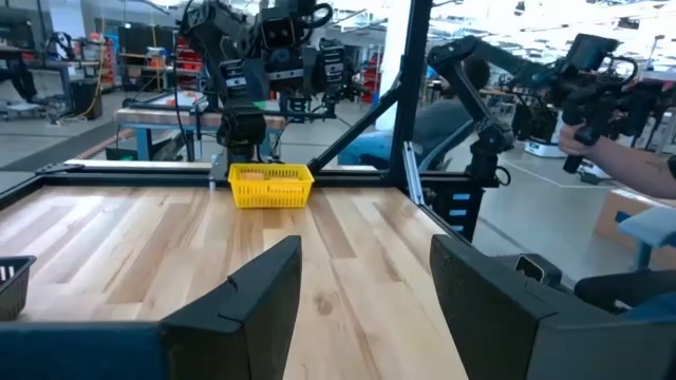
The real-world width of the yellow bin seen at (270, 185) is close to 5.6 inches.
